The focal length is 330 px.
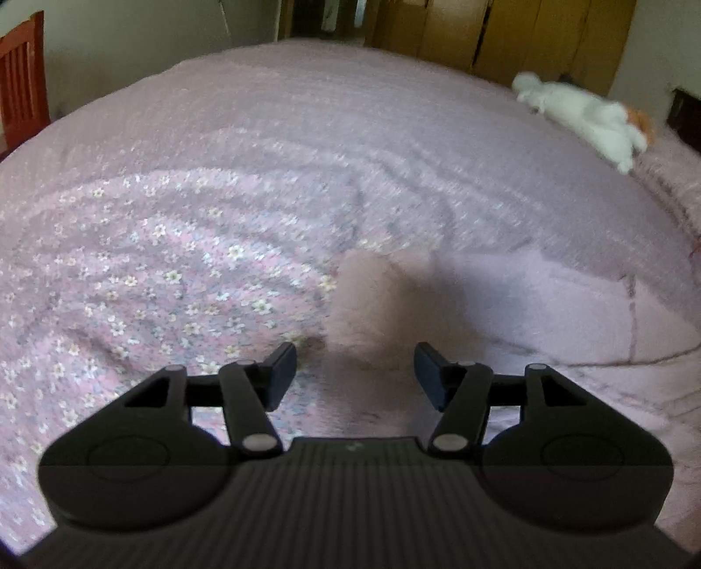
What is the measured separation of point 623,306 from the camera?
0.25 metres

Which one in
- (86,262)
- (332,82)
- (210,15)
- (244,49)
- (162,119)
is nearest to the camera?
(86,262)

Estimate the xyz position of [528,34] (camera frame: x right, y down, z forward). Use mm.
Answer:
(1303, -1789, 1710)

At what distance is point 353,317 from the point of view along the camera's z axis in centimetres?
19.8

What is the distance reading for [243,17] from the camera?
1890mm

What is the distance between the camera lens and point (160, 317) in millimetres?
173

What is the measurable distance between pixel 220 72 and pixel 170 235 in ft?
1.80

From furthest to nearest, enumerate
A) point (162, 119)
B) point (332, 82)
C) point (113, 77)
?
point (113, 77) > point (332, 82) > point (162, 119)

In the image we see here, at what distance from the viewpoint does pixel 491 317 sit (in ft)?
0.70

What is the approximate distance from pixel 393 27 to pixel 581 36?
5.163 feet

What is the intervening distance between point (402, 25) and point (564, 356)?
2.76 m

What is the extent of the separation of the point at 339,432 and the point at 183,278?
13.9cm

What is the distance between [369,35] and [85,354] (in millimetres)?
3045

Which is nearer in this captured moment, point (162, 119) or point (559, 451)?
point (559, 451)

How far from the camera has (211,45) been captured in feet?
5.64

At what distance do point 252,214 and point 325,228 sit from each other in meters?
0.06

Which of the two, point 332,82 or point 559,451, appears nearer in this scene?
point 559,451

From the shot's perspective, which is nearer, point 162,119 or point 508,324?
point 508,324

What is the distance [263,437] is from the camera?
0.206 ft

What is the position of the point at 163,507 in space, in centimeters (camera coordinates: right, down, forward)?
(-3.2, 3.9, 3.6)

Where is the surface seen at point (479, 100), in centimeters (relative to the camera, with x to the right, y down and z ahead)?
(32.6, -44.8, 72.9)

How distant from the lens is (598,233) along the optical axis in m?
0.35

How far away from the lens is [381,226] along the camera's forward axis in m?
0.27
